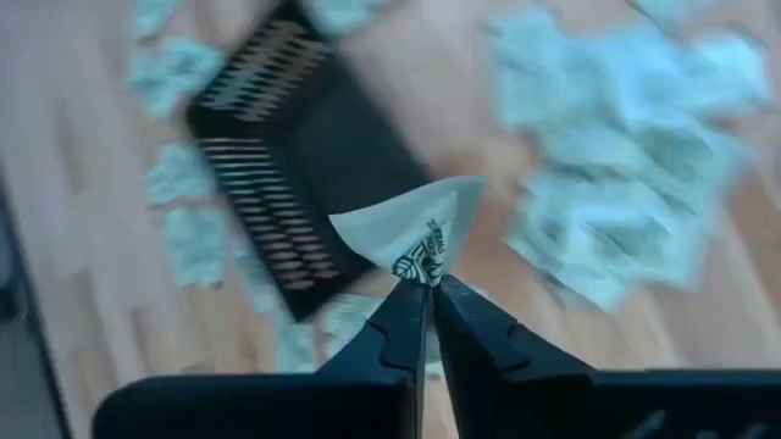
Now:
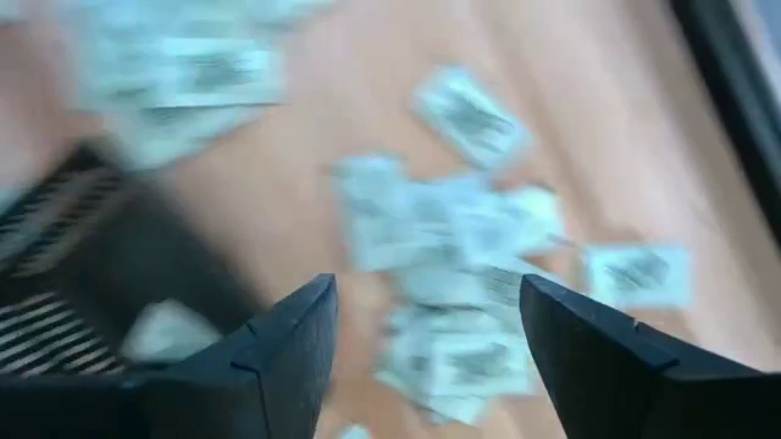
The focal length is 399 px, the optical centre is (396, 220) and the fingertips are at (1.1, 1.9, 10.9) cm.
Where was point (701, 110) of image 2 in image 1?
out of view
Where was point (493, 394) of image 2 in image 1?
[638, 279]
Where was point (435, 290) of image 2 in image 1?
[581, 150]
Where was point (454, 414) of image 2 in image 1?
[587, 292]
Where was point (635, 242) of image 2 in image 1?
out of view
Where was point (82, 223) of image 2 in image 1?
[283, 78]
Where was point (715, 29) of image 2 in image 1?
out of view
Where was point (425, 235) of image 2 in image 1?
[576, 92]
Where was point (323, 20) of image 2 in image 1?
out of view
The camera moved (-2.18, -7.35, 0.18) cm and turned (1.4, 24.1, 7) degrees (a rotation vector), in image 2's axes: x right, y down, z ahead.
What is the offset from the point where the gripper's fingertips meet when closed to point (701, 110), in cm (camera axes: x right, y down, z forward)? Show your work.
In image 1: out of view, so can't triangulate
Depth ≈ 22.5 cm
Right of the camera ≈ 17.4 cm
Down from the camera ≈ -6.3 cm
From the fingertips = (right, down, depth) - fingertips = (17.4, -6.3, 22.5) - (1.1, 1.9, 10.9) = (16.3, -8.2, 11.6) cm
If I closed now, would that point be between the fingertips? no
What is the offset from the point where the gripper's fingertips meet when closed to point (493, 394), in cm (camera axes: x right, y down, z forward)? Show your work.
In image 1: (638, 279)
Lens distortion: small
With the camera's turn undone = (638, 279) rotated by (-1.4, -24.1, -7) degrees = (452, 264)
Disparity in y = 264 - 394 = -130 px
Pixels from centre = 264 - 220 = 44 px
Depth = (focal length × move down - pixels from centre × move ahead) / disparity = (399 × (-7.35) - 44 × 0.18) / (-130) = (-2932.65 - 7.92) / (-130) = -2940.57 / (-130) = 22.6 cm
Right of the camera = (x - centre x) × depth / focal length = (493 - 396) × 22.6 / 399 = 5.5 cm
Down from the camera = (y - centre y) × depth / focal length = (394 - 220) × 22.6 / 399 = 9.9 cm
From the fingertips = (right, down, depth) - fingertips = (5.5, 9.9, 22.6) - (1.1, 1.9, 10.9) = (4.4, 8.0, 11.7) cm
If I closed now, would that point be between the fingertips? no
